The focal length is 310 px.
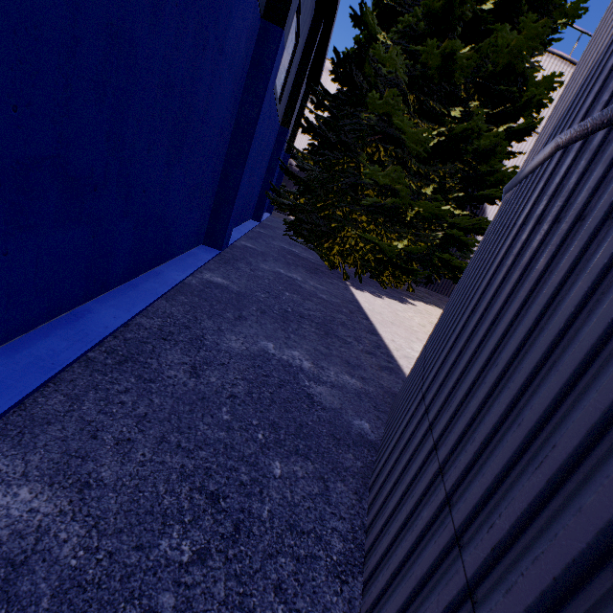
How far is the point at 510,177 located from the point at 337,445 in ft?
42.4

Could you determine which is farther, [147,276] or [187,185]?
[187,185]

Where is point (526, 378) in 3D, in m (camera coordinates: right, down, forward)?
(0.86, 0.28, 1.20)

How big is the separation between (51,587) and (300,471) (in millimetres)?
1544

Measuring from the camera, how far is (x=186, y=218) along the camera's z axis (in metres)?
5.99

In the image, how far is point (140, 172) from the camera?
146 inches

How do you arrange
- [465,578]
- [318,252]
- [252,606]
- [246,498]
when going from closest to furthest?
1. [465,578]
2. [252,606]
3. [246,498]
4. [318,252]

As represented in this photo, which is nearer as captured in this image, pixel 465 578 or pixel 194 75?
pixel 465 578

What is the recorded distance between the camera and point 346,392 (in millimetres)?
3854

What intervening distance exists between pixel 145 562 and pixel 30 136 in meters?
2.75

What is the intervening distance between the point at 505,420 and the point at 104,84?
12.2 ft

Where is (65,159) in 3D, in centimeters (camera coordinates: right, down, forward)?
(-195, -119, 248)

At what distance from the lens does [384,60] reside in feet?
28.1

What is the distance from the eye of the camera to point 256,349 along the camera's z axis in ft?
13.2

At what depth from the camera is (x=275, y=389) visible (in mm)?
3367

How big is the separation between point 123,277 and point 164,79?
246cm

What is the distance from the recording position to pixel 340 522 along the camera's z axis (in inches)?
85.8

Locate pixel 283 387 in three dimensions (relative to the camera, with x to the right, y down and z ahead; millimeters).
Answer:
(-264, 912, 3453)

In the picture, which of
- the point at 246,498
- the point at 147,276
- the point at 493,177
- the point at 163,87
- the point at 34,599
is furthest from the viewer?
the point at 493,177

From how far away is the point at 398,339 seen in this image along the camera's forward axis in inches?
264

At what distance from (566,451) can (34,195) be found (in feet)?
11.1

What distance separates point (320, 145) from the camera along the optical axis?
10.8 metres
